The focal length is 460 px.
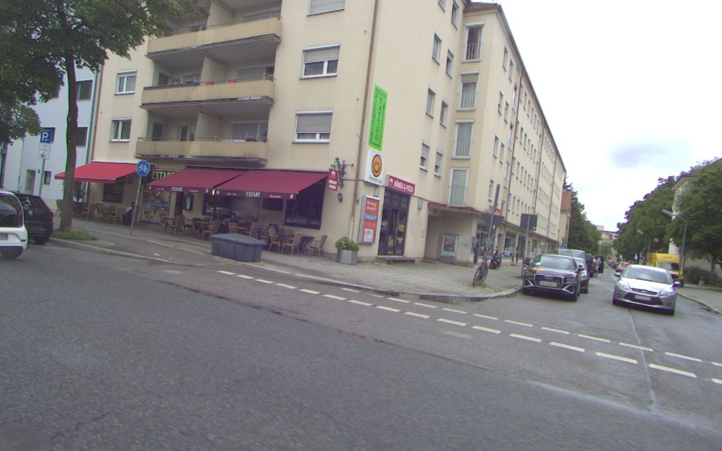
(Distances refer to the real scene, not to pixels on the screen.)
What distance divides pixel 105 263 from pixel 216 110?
13.6m

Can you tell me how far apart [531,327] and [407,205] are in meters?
13.5

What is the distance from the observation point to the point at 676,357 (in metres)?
8.18

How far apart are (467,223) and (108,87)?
75.2ft

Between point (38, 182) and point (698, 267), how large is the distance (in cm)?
6380

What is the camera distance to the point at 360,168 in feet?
60.5

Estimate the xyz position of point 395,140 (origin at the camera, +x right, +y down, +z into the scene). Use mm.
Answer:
(1521, -3650, 20548)

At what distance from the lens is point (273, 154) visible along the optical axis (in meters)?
20.7

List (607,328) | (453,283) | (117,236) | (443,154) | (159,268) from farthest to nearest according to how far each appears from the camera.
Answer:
(443,154) > (117,236) > (453,283) > (159,268) > (607,328)

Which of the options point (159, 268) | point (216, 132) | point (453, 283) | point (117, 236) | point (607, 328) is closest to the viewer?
point (607, 328)

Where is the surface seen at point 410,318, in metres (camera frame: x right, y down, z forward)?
(0.96, 1.73, 8.88)

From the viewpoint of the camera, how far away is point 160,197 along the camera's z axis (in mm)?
24817

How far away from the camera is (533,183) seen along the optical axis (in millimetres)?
45520

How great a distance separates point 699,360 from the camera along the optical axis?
27.3 feet

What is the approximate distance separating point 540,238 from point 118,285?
52.2m

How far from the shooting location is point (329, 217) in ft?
62.5

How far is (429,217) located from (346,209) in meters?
9.70

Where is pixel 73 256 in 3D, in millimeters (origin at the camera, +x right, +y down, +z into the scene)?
(-7564, 784, 11817)

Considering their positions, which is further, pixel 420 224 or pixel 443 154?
pixel 443 154

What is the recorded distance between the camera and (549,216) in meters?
60.7

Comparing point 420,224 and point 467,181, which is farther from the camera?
point 467,181

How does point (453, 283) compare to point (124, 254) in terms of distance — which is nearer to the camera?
point (124, 254)

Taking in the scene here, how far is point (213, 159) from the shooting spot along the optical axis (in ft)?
72.0
